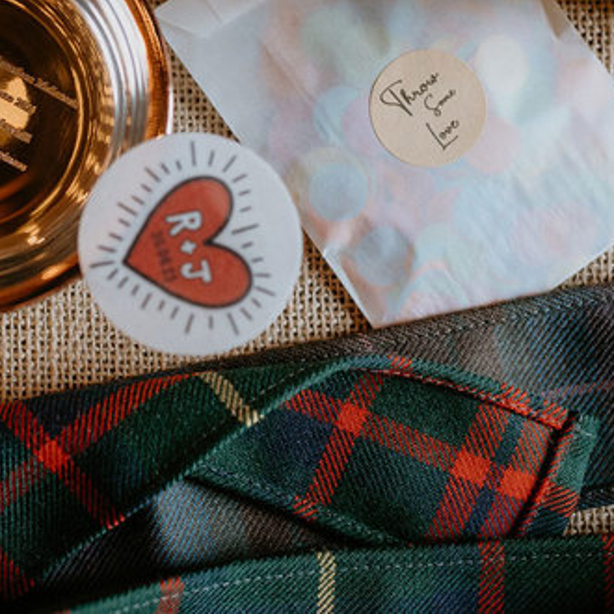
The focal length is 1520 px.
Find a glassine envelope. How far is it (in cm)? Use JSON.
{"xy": [419, 93], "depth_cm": 35.4}
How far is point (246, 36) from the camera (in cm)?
35.3
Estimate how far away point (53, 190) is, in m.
0.336
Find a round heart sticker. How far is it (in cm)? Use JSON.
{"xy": [190, 244], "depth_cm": 27.9}
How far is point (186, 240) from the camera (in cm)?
27.9
